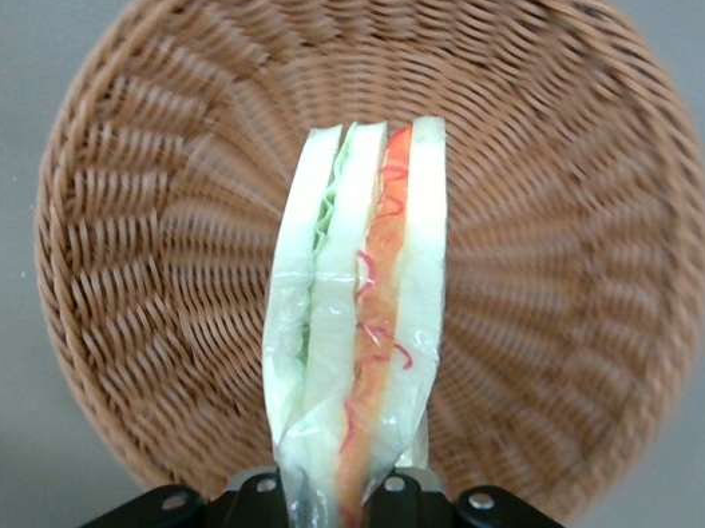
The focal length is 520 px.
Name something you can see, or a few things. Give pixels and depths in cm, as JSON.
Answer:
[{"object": "sandwich", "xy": [356, 313], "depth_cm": 13.5}]

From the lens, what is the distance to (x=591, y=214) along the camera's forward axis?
239 millimetres

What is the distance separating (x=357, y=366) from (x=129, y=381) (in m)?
0.174

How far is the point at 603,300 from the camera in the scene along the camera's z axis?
0.239m

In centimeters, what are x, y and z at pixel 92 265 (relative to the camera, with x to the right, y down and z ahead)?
(-12.2, 0.1, 25.3)

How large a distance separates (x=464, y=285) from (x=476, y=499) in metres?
0.164

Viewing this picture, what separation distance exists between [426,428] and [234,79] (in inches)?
7.67

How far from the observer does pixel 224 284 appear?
10.87 inches

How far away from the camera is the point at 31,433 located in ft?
1.038

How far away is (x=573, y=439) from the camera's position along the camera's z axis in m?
0.234

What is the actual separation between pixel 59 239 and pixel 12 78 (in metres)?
0.111

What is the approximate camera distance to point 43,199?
237 millimetres

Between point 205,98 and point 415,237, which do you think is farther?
point 205,98

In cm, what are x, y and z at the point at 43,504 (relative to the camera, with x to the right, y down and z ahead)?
(-18.7, 14.7, 32.2)

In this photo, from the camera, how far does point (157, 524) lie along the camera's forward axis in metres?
0.103

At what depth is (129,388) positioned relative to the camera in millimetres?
258

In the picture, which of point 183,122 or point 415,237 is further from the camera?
point 183,122

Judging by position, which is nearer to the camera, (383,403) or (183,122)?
(383,403)
